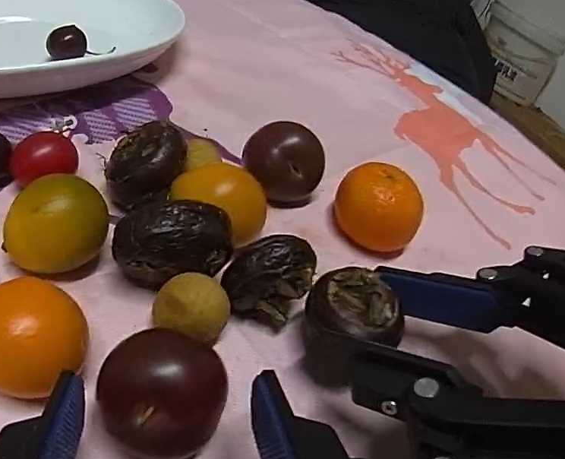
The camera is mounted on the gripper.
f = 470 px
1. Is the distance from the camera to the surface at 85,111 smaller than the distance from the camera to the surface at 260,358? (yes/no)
No
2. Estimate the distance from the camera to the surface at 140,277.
16.0 cm
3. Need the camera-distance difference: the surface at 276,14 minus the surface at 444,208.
18.0 cm
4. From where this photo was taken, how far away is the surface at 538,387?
19.9 cm
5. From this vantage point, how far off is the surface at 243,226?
18.4 cm
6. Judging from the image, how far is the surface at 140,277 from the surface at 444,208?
19.4 cm
